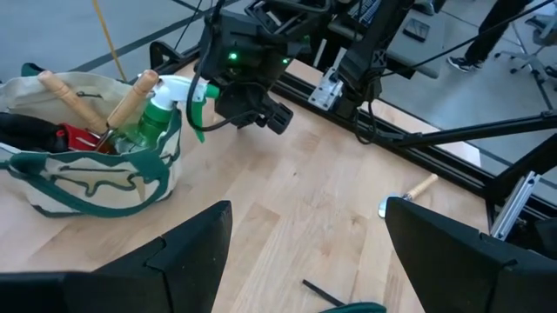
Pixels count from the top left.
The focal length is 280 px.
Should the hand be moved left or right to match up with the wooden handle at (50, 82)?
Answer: Left
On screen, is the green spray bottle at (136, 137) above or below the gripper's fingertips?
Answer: Above
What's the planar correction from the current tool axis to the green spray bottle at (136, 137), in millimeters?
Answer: Left: 179 millimeters and down: 32 millimeters
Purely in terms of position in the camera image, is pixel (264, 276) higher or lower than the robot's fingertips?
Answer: Lower
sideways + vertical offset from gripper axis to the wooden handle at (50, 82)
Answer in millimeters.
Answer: Left: 265 millimeters and up: 31 millimeters
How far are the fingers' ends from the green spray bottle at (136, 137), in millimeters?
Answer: 284 millimeters
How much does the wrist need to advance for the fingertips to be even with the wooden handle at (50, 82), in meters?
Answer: 0.222 meters
